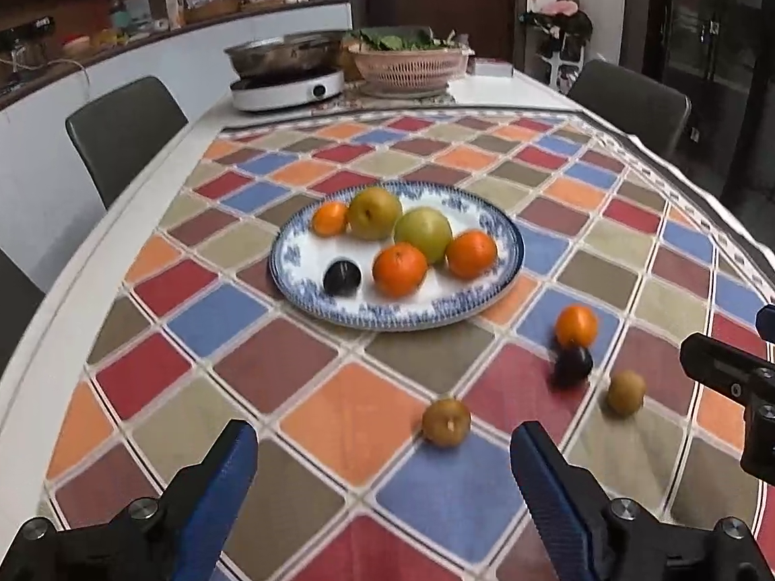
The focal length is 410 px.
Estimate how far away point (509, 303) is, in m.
0.308
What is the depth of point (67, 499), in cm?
19.5
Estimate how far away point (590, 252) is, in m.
0.354
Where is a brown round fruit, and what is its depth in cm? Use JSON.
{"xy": [446, 421], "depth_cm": 21.4}
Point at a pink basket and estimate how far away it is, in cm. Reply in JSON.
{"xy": [413, 72], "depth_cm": 69.5}
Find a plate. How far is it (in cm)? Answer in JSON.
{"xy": [300, 258], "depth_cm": 35.1}
